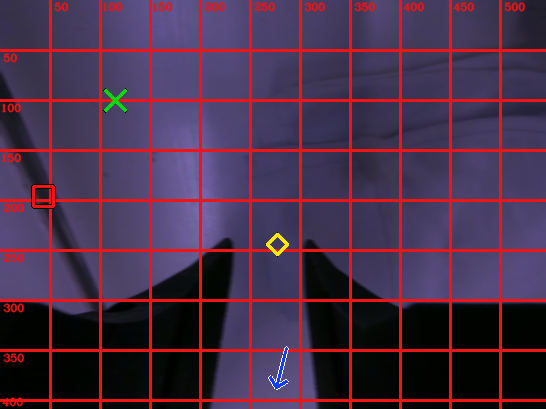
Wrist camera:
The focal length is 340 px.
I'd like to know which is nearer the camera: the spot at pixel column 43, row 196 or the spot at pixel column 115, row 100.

The spot at pixel column 115, row 100.

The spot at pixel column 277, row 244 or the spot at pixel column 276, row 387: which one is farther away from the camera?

The spot at pixel column 276, row 387.

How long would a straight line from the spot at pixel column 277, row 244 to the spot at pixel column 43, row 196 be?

Approx. 173 millimeters.

